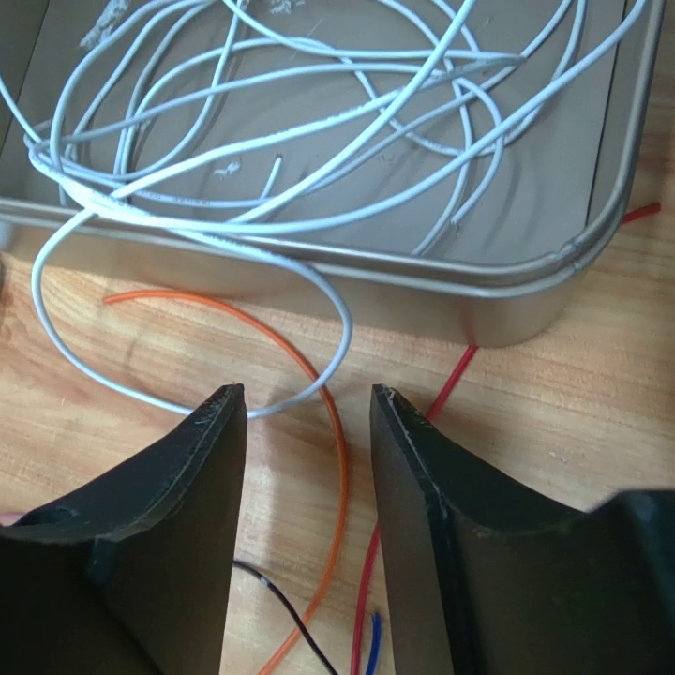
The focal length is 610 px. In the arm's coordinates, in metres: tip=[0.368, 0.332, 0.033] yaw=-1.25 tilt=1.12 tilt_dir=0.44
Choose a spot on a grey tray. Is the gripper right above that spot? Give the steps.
Grey tray: pixel (504, 274)
Where the gripper would land: (319, 411)
Error right in the image ≈ 0.046 m
Error up in the image ≈ 0.015 m
Image right, in the arm's axes = (cos(yaw), sin(yaw)) = (cos(-1.25), sin(-1.25)) = (0.315, -0.949)
Image up, in the arm's axes = (-sin(yaw), cos(yaw)) = (0.949, 0.315)
Move = error right × image right + error up × image up = 0.046 × (0.315, -0.949) + 0.015 × (0.949, 0.315) = (0.029, -0.039) m
Target = tip + move = (0.368, 0.332) + (0.029, -0.039) = (0.397, 0.293) m
Length of the move = √(0.029² + (-0.039)²) = 0.049 m
Lined up (within 0.02 m)? 0.049 ≥ 0.02, so no
